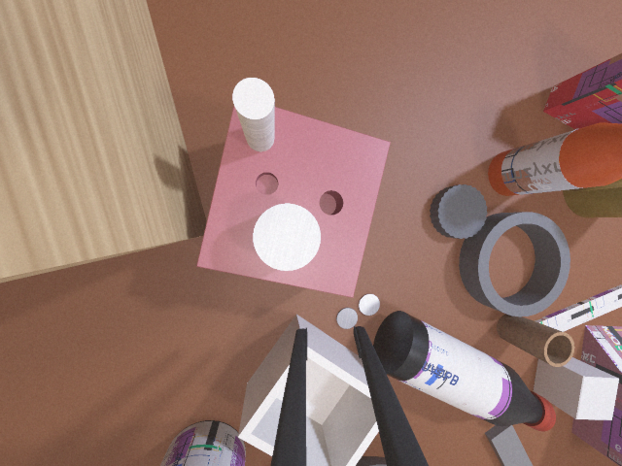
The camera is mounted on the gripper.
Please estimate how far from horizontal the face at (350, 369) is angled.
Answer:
89 degrees.
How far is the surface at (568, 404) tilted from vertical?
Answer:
0 degrees.
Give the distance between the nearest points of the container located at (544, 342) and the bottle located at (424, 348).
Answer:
2.0 cm.
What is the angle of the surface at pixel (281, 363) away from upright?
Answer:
0 degrees.
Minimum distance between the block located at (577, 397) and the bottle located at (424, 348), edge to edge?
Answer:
2.0 cm.
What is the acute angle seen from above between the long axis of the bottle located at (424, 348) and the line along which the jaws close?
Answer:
30 degrees.
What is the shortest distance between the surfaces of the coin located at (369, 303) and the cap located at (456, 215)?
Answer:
8.6 cm.
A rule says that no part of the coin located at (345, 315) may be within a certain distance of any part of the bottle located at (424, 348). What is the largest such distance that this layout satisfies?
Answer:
2.3 cm.
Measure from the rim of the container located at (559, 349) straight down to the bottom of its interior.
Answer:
4.5 cm.
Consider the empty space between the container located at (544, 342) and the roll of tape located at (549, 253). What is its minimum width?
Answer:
0.6 cm.
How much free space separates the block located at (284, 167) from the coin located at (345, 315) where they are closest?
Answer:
3.4 cm.
